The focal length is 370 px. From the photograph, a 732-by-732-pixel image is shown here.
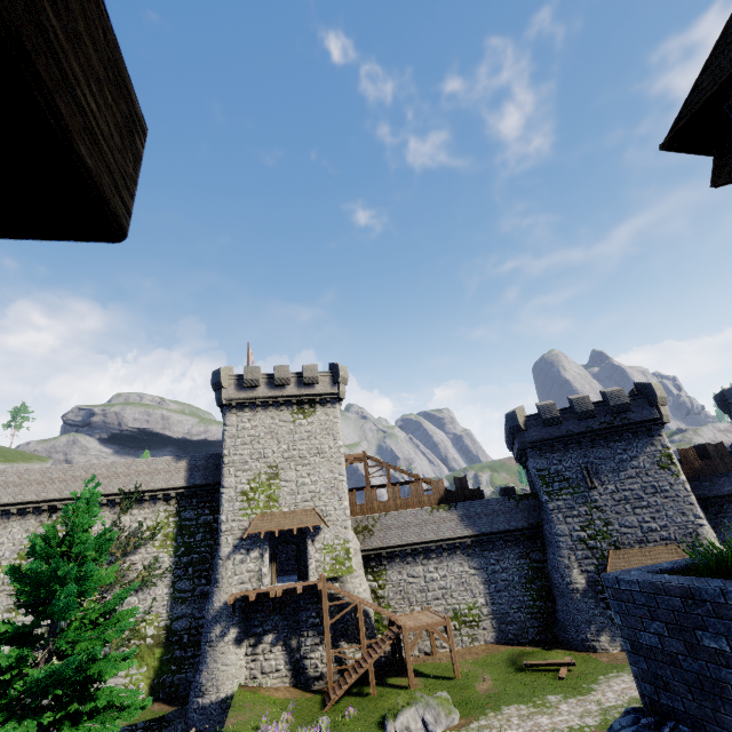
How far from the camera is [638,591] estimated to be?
5914 millimetres

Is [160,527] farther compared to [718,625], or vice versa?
[160,527]

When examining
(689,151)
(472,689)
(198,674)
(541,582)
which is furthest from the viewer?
(541,582)

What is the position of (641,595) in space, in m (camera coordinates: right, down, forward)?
(4.42, 3.68, 5.88)

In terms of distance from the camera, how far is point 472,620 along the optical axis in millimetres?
28078

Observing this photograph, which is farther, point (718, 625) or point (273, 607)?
point (273, 607)

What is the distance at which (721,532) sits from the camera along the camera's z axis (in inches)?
1076

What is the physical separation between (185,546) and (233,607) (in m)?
6.91

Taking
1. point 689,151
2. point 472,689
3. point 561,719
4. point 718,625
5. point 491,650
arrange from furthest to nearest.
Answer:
1. point 491,650
2. point 472,689
3. point 561,719
4. point 689,151
5. point 718,625

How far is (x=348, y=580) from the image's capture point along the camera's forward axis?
2722 centimetres

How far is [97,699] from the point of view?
10.3 meters

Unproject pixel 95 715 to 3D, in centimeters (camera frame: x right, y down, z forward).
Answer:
(-746, 964, 1009)

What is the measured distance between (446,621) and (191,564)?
19343 mm

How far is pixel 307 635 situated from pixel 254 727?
7041mm

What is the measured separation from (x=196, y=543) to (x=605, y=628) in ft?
99.3

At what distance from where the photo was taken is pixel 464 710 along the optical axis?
19.2m

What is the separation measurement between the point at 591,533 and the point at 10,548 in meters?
42.8

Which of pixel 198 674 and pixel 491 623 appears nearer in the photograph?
pixel 198 674

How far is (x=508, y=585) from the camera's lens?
1136 inches

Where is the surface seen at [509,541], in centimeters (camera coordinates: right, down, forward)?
(1178, 1441, 3005)

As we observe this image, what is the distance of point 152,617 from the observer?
26.6m

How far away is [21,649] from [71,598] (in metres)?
1.67

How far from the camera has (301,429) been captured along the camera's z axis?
31422 millimetres
